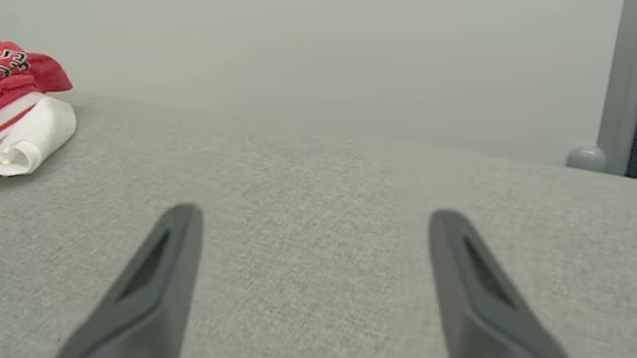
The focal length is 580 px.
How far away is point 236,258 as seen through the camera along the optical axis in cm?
27.4

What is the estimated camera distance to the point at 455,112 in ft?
2.183

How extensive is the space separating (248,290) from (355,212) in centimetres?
8.0

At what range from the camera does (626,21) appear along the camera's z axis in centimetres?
54.0

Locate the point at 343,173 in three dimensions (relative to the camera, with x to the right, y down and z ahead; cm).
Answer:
(1.5, -0.4, 35.4)

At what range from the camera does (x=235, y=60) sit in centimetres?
78.9

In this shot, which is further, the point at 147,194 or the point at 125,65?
the point at 125,65

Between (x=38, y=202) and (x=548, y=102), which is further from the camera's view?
(x=548, y=102)

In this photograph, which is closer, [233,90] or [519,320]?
[519,320]

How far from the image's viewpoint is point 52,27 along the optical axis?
0.943m

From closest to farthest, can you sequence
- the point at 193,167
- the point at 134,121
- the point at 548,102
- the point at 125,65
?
the point at 193,167, the point at 134,121, the point at 548,102, the point at 125,65

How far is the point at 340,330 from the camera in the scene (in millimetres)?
228

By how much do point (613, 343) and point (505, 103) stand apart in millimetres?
453

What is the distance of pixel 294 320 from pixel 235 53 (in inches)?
23.73

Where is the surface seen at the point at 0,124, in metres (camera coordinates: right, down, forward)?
(-0.220, -0.038, 0.400)

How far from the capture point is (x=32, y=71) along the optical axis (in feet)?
1.446

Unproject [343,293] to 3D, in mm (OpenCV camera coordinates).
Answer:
(10, 49, 247)

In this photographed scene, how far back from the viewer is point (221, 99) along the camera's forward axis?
83.1cm

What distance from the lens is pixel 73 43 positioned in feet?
3.063

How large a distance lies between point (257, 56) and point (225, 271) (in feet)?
1.787

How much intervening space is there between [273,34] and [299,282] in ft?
1.768

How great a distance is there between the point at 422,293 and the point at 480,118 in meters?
0.448

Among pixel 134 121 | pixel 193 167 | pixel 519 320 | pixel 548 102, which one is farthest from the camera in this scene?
pixel 548 102
